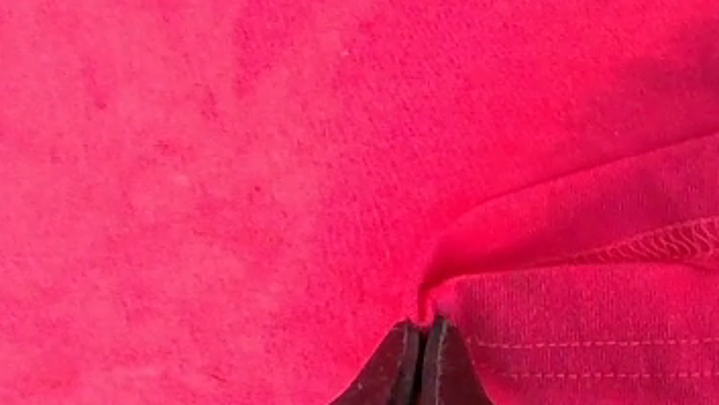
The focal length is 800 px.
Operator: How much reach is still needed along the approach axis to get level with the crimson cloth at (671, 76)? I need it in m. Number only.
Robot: 0.038
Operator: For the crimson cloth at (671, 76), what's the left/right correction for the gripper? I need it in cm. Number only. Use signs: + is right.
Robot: +4.5
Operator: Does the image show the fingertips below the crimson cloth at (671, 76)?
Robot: yes
